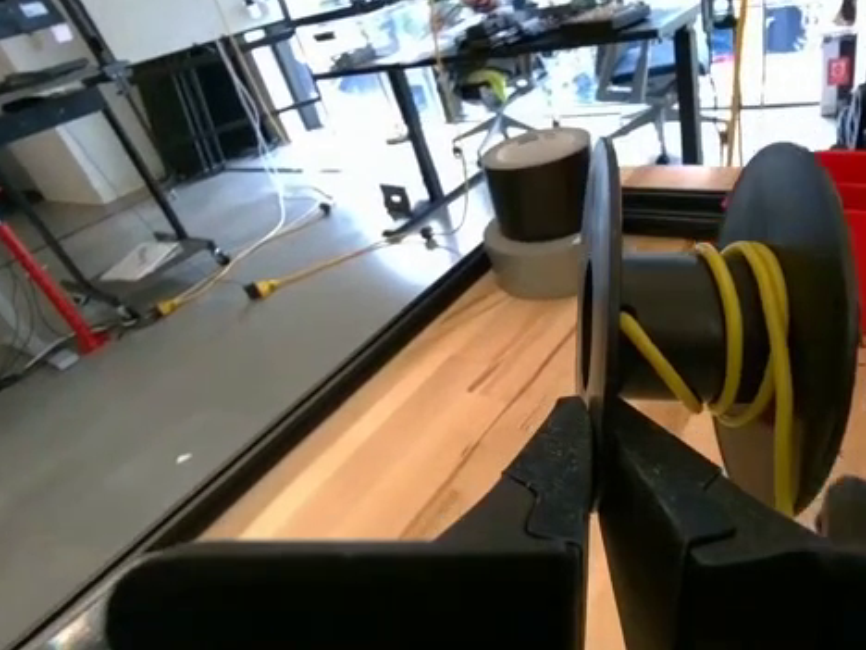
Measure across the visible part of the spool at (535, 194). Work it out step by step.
Actual span ≈ 10.9 cm
Endpoints: (535, 130), (535, 241)
Span in pixels = 241 - 130 = 111 px
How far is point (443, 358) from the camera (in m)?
0.525
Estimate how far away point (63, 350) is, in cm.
254.4
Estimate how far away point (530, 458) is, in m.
0.078
